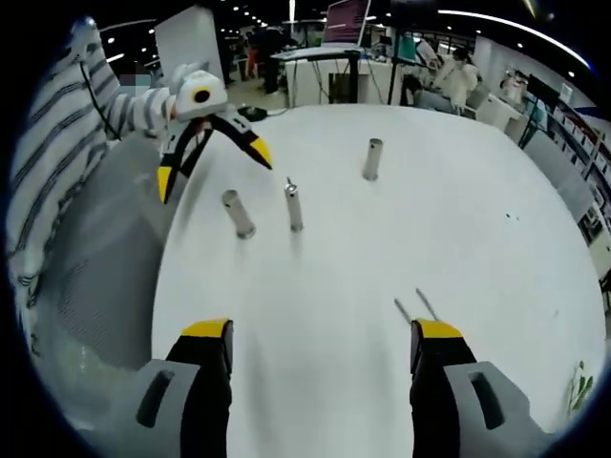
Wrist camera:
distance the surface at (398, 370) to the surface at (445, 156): 41 cm
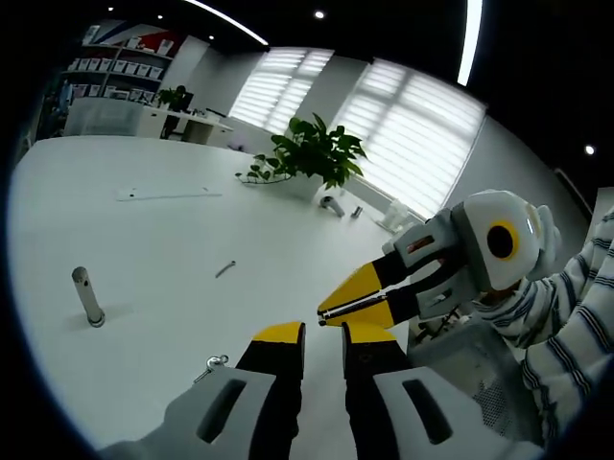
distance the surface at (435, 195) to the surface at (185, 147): 234 cm
